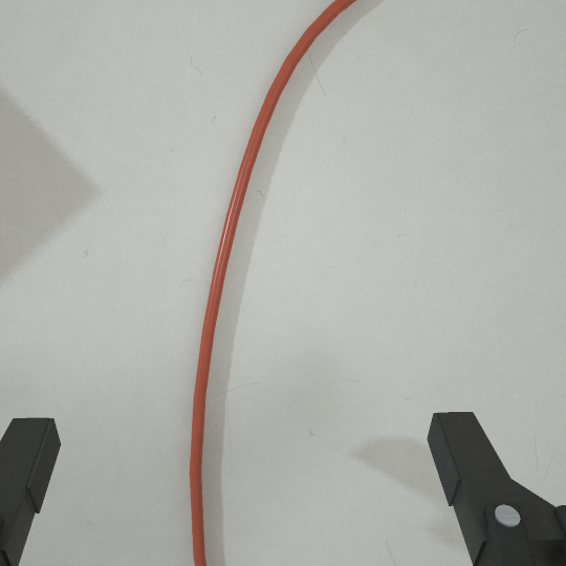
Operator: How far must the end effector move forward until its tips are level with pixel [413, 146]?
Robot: 3.6 in
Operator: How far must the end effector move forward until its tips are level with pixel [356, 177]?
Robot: 3.3 in
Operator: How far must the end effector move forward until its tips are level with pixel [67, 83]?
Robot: 3.3 in
